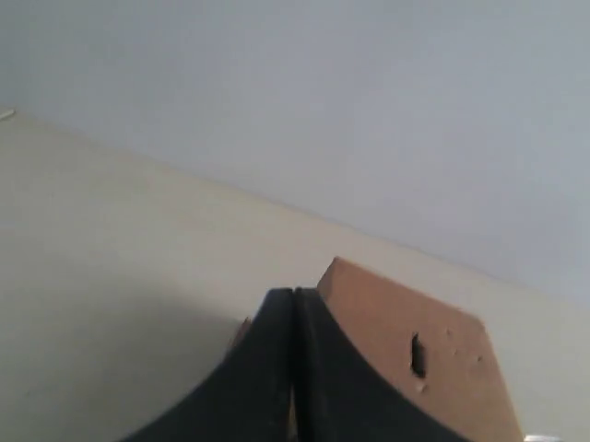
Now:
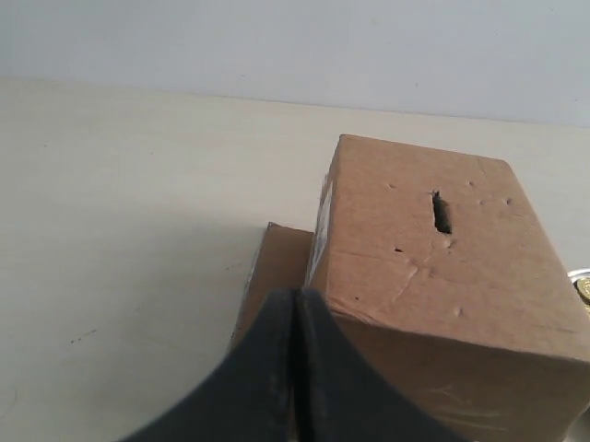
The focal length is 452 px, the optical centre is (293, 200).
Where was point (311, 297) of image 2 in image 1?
on the gripper
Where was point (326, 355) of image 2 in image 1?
on the gripper
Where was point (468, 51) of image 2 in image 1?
[458, 206]
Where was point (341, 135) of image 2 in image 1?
[335, 258]
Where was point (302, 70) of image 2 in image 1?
[308, 184]
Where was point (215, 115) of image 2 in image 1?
[219, 204]
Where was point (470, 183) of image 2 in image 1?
[447, 333]
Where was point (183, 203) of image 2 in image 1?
[171, 282]
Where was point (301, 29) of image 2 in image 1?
[317, 150]
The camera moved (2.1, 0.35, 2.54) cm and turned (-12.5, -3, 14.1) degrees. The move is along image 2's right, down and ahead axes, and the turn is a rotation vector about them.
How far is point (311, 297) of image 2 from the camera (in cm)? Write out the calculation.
Same point in image 1: it moves with the camera, so can't triangulate
Depth: about 10.8 cm
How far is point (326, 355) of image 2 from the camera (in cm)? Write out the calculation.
Same point in image 1: it moves with the camera, so can't triangulate
Depth: about 8.3 cm
